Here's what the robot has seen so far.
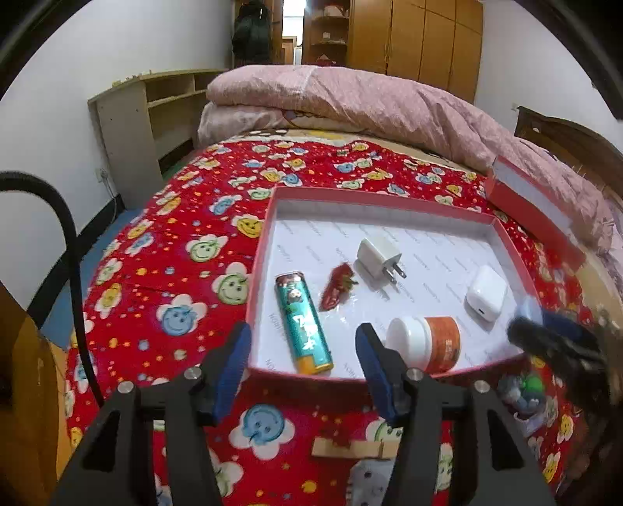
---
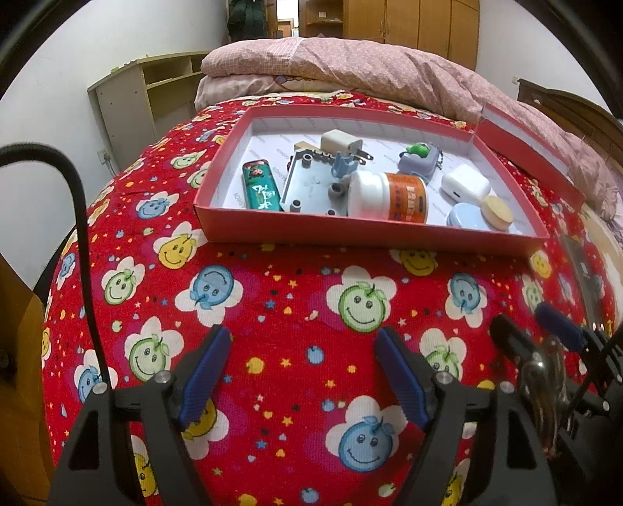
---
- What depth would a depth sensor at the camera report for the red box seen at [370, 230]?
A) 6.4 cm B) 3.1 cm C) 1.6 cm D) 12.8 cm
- D
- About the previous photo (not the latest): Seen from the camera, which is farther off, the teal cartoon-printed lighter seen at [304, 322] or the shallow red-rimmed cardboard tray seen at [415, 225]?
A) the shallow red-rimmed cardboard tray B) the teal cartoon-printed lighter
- A
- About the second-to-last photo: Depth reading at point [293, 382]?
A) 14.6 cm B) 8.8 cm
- A
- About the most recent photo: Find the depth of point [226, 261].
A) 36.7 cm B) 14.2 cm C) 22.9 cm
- B
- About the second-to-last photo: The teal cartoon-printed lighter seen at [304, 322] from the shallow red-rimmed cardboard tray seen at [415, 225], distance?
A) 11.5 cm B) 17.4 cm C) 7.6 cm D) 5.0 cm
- B
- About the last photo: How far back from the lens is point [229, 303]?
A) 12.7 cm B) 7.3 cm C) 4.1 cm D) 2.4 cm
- A
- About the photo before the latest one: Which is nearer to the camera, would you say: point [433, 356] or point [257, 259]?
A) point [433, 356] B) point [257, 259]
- A
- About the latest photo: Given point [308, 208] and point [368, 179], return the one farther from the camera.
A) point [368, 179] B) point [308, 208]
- B
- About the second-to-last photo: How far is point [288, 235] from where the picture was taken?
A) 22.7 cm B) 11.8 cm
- A
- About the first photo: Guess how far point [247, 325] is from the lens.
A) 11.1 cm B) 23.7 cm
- A
